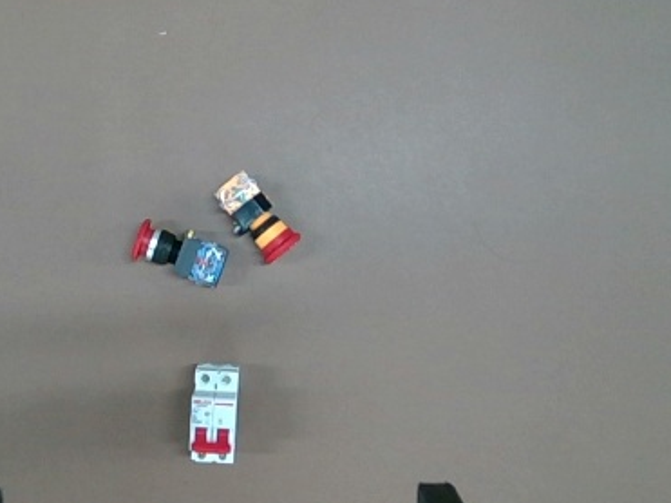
### Can you tell how far the circuit breaker at (214, 413) is from the camera? Report lengths in cm. A rough figure will do. Format: JSON
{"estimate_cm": 55}

### Give an estimate of the distance between the spot at pixel (404, 75) and the circuit breaker at (214, 413). Report lengths in cm. A rough figure will do. Format: JSON
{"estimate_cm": 33}

### Calculate the distance from the spot at pixel (577, 299) to the spot at pixel (313, 317). Report lengths in cm. A rough figure will do. Format: JSON
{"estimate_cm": 23}

### What is the depth value of the spot at pixel (659, 326)? Report lengths in cm. A rough figure will do. Format: JSON
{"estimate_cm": 65}

### Estimate how far from the lens the spot at pixel (577, 299) is. Report lengths in cm. A rough figure will do. Format: JSON
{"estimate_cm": 64}

### How far from the camera would you say the spot at pixel (382, 181) is? Report lengths in cm. A rough figure will do. Format: JSON
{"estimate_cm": 62}

### Can you estimate how far the spot at pixel (480, 40) is from the spot at pixel (659, 326)? Report lengths in cm. A rough figure will do. Format: JSON
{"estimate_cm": 30}

### So how far away from us is the spot at pixel (404, 75) in this picture? Report lengths in cm. A rough figure will do. Format: JSON
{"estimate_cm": 62}

